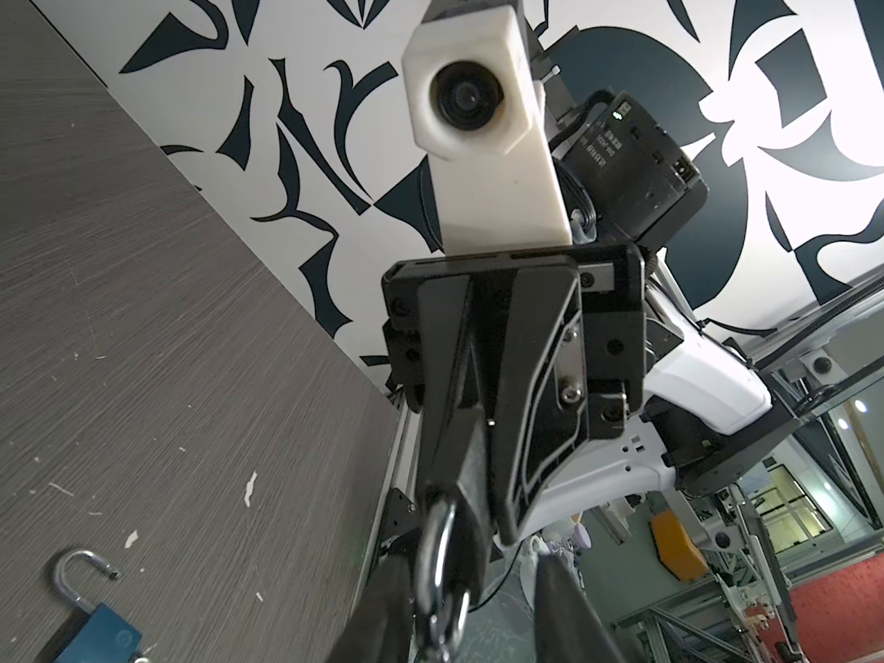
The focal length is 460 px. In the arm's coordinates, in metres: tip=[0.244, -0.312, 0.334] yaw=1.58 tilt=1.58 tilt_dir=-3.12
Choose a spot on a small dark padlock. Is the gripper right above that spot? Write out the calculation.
Small dark padlock: pixel (102, 656)
Going straight down, the gripper lands at: (463, 588)
Error right in the image ≈ 0.024 m (as if seen from straight overhead; perspective puts the point's pixel left of the landing spot)
Error up in the image ≈ 0.111 m (as if seen from straight overhead; perspective puts the point's pixel below the landing spot)
Image right, in the arm's axes = (cos(yaw), sin(yaw)) = (cos(1.58), sin(1.58)) = (-0.009, 1.000)
Image up, in the arm's axes = (-sin(yaw), cos(yaw)) = (-1.000, -0.009)
Move = error right * image right + error up * image up = 0.024 * (-0.009, 1.000) + 0.111 * (-1.000, -0.009) = (-0.111, 0.023) m
Goal = tip + move = (0.244, -0.312) + (-0.111, 0.023) = (0.133, -0.289) m
Distance to move = sqrt((-0.111)^2 + 0.023^2) = 0.113 m
Lined up (within 0.02 m)? 0.113 >= 0.02, so no
